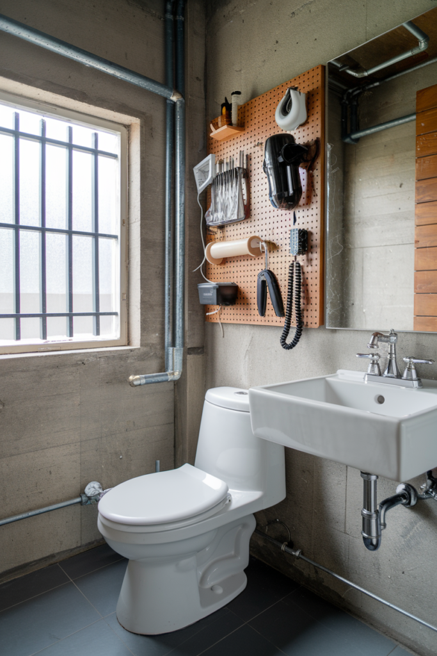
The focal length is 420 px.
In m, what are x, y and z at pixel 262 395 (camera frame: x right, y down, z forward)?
(0.13, 0.20, 1.25)

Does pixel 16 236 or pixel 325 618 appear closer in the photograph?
pixel 325 618

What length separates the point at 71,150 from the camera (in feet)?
6.61

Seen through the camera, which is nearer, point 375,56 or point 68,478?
point 375,56

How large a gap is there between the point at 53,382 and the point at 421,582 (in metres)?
1.59

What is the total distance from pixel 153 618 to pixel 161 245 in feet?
5.30

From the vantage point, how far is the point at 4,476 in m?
1.72

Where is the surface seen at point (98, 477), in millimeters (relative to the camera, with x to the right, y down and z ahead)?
(-575, 715, 1988)

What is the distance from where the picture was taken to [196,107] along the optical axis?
220 centimetres

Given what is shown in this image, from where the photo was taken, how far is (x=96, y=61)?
5.87 feet

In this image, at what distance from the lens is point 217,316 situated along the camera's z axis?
2135 millimetres

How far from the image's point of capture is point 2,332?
6.07 ft

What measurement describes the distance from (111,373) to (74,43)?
4.89 ft

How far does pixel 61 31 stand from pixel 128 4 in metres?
0.41

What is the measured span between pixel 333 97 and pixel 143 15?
112 cm

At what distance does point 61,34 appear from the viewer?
180 centimetres

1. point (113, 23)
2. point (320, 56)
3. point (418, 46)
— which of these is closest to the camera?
point (418, 46)

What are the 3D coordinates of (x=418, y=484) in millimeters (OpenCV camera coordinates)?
(657, 515, 1369)

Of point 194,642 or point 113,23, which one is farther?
point 113,23

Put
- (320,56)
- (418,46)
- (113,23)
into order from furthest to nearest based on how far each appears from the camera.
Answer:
1. (113,23)
2. (320,56)
3. (418,46)

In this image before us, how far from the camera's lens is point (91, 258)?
2098 millimetres

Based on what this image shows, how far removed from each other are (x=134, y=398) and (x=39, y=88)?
1.45m

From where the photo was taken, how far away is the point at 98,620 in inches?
60.1
